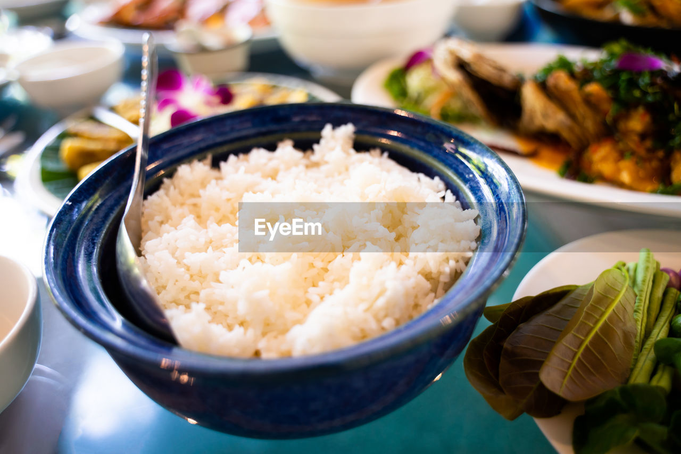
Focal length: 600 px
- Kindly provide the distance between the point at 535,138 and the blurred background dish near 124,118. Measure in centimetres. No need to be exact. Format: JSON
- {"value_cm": 36}
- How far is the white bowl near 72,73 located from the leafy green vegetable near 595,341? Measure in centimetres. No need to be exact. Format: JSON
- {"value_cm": 52}
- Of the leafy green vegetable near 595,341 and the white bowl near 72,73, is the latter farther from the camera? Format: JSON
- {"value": true}
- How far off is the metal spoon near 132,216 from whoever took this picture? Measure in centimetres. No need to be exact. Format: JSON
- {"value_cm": 31}
